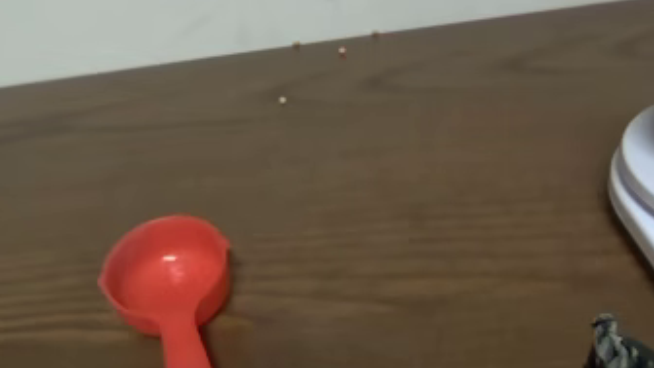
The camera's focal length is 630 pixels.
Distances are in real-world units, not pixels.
Q: how far apart the spot at pixel <80, 37> and the spot at pixel <423, 30>
Answer in a sentence.
A: I get 325 mm.
Q: How far does the spot at pixel <423, 30> lie from the point of view of this shot? Answer in a sentence.
A: It's roughly 596 mm from the lens.
Q: Tell me the distance from the viewpoint to the spot at pixel <146, 32>. Tell me briefly.
A: 583 mm from the camera.
Q: By what amount is the spot at pixel <80, 37> deeper than the spot at pixel <215, 333>? Answer in a sentence.
A: My estimate is 263 mm.
